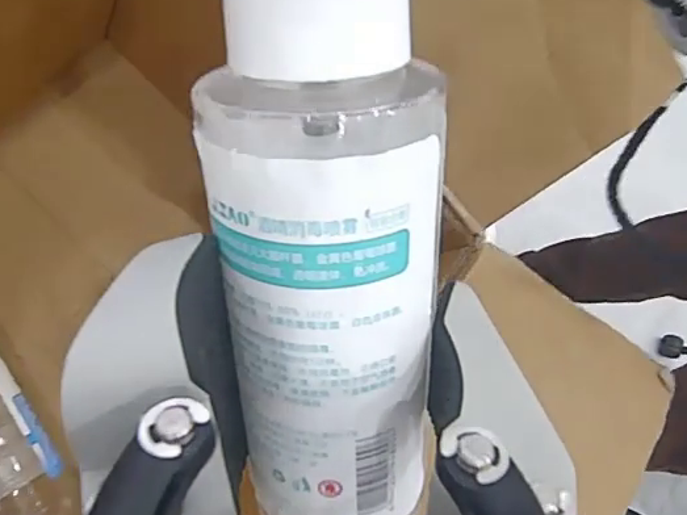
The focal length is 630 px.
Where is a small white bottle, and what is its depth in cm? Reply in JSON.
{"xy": [322, 124], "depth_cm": 8.8}
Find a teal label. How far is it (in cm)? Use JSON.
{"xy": [375, 259], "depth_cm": 10.0}
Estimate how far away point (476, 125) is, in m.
0.31
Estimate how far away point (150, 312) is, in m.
0.10
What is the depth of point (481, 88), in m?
0.30
